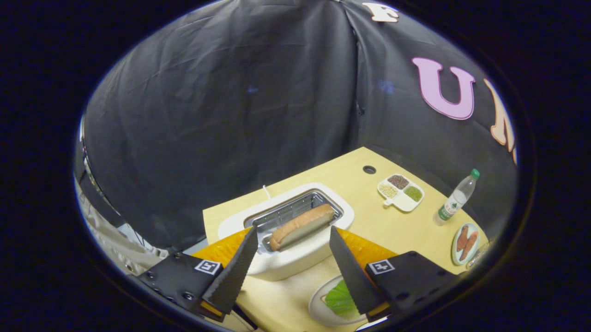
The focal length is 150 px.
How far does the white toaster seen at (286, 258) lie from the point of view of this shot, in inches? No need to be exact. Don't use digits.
Six inches
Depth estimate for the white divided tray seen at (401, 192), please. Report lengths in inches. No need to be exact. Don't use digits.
Sixteen inches
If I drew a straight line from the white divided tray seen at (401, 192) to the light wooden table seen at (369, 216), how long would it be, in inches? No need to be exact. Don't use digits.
Six inches
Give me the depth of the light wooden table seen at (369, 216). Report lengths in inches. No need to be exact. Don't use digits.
Fifteen inches
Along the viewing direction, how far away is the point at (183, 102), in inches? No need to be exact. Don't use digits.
Sixteen inches
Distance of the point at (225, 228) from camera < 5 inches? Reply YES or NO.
NO
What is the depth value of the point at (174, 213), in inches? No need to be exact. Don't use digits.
Twenty-four inches
